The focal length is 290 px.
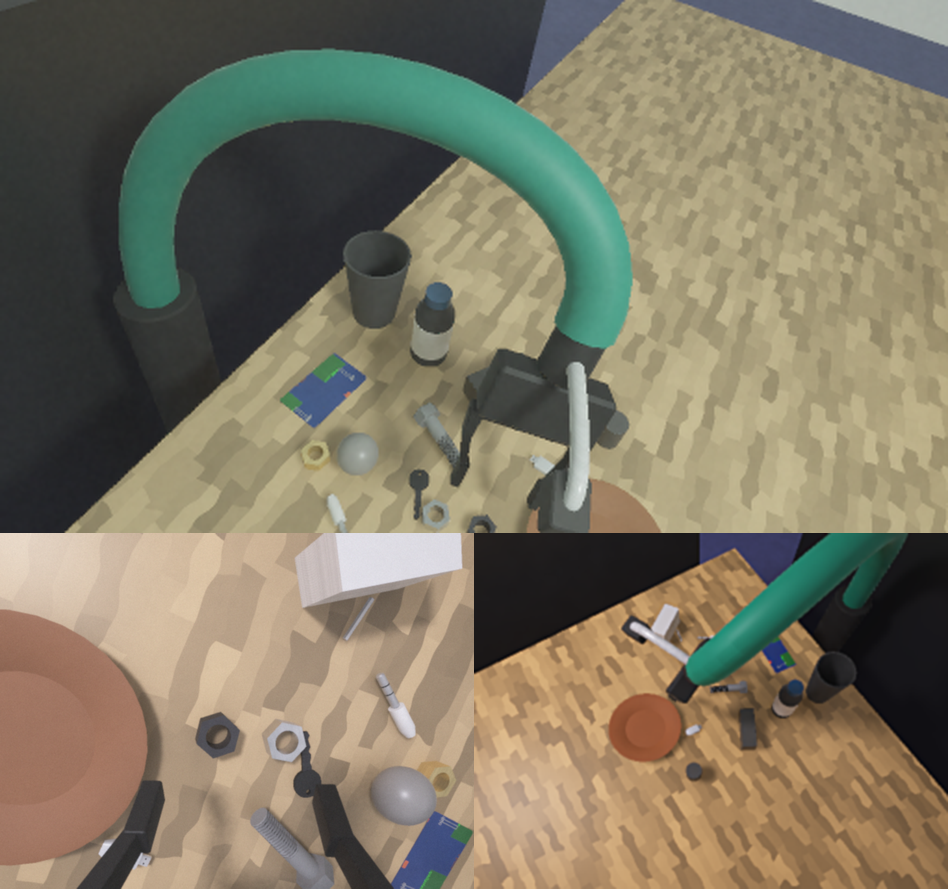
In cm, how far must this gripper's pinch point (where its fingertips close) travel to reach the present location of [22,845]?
14.2

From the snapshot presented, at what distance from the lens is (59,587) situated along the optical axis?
0.554 ft

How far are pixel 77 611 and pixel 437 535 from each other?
207mm

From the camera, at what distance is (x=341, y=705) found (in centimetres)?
22.0

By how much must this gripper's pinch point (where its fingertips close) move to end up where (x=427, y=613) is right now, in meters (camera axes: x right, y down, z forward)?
(0.144, -0.112, 0.087)

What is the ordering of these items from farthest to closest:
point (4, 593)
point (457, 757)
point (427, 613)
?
1. point (457, 757)
2. point (427, 613)
3. point (4, 593)

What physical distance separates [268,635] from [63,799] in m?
0.17

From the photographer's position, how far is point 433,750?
24.5cm

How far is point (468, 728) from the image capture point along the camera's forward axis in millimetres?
249

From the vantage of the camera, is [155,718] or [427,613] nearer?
[155,718]

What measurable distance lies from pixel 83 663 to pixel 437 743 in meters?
0.27

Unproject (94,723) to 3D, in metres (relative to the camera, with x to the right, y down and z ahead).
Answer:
(-0.088, 0.008, 0.181)

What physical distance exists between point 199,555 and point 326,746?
6.28 inches

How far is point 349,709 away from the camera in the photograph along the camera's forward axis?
222 millimetres

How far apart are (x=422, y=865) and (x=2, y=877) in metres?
0.33

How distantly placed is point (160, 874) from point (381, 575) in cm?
23.9

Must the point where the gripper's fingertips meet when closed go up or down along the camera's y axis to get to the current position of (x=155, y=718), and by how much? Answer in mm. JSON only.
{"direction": "up", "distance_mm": 33}

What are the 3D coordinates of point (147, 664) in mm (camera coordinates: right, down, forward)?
(-57, -30, 186)

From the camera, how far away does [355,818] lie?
24.0 centimetres

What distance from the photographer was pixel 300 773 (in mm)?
220

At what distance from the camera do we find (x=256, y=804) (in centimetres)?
21.9

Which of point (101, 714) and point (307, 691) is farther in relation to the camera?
point (307, 691)

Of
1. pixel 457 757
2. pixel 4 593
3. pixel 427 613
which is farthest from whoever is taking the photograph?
pixel 457 757

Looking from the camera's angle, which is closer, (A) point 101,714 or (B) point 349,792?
(A) point 101,714

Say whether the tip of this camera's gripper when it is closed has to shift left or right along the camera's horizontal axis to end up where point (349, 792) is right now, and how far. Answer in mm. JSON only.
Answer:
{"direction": "right", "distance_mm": 90}

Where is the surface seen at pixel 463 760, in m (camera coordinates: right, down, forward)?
(0.196, 0.043, 0.254)

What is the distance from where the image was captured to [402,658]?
0.736 feet
